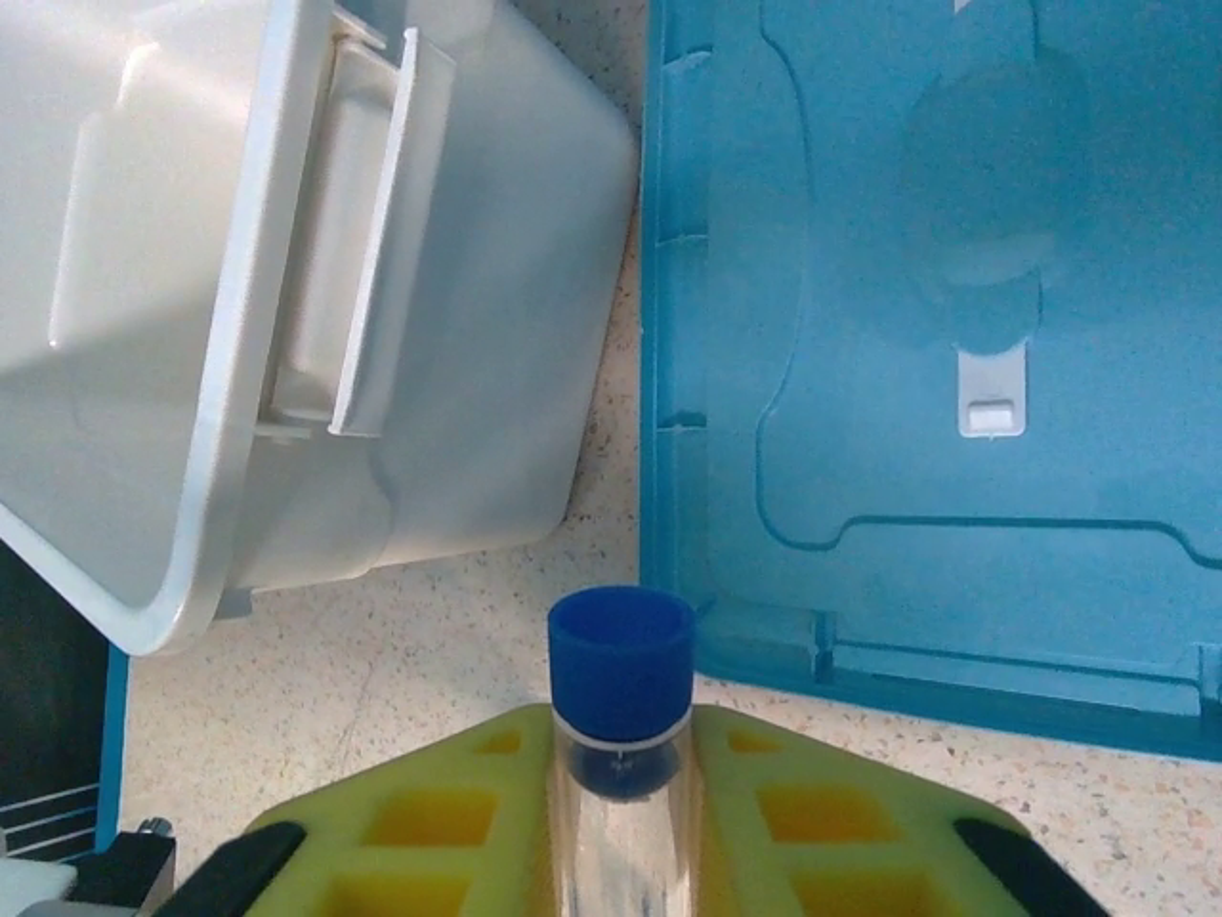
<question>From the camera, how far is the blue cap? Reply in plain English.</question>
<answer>7.6 centimeters from the camera.</answer>
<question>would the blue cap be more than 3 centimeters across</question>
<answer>no</answer>
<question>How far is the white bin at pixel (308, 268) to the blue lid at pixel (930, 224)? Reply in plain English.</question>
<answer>Roughly 19.0 centimeters.</answer>
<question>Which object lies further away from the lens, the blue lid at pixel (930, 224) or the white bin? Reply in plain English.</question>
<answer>The blue lid, it's more distant.</answer>
